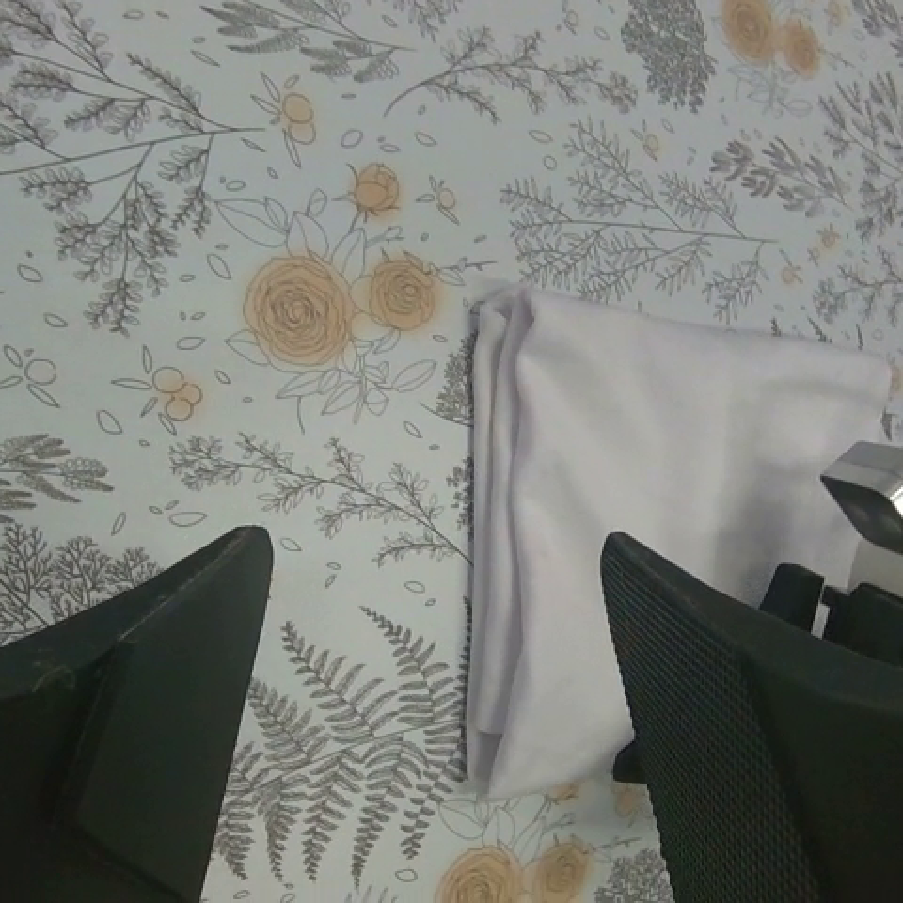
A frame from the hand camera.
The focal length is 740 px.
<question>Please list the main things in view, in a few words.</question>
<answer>Folded cloth, patterned surface, gripper jaws, partial metallic-and-black object.</answer>
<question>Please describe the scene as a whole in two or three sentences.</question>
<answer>A folded, pale fabric item lies on a light surface printed with grey foliage and orange flowers. Two dark gripper jaws extend into the view from the lower left and lower right. Part of a silver and black object is also visible at the right edge.</answer>
<question>Fingertips to the white t-shirt at (x=657, y=478), what's the distance?</question>
<answer>0.214 meters</answer>
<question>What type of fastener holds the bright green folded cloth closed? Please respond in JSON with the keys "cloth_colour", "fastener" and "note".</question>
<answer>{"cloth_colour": "white or pale lavender", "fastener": null, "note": "The folded cloth is not bright green, and no fastener is visible on it."}</answer>
